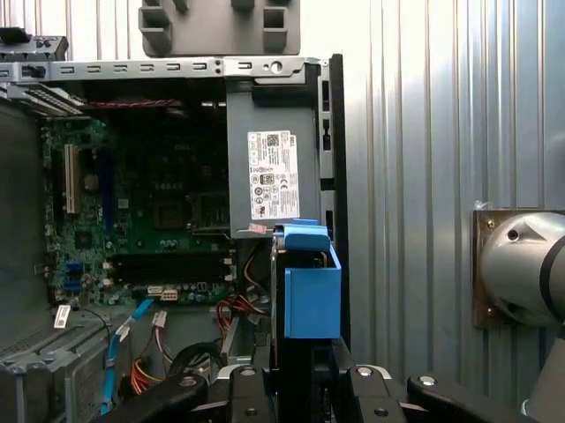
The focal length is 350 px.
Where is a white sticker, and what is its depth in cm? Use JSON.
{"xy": [274, 159], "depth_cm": 30.8}
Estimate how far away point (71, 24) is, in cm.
45.6
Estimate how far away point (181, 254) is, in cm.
44.0
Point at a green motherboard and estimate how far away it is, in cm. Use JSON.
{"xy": [138, 206], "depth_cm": 44.3}
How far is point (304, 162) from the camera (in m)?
0.308
